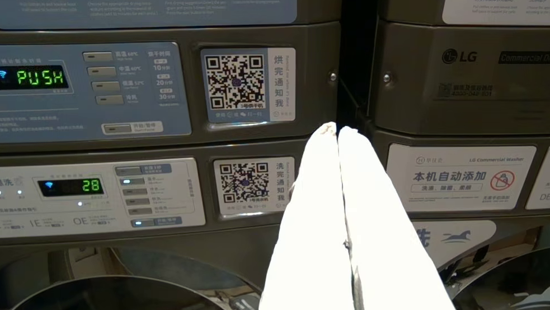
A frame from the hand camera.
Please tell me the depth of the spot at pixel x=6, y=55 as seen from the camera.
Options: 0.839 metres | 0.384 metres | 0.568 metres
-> 0.384 metres
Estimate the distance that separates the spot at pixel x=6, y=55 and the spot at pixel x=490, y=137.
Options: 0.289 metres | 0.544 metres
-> 0.544 metres
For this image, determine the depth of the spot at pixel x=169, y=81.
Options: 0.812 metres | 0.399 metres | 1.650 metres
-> 0.399 metres
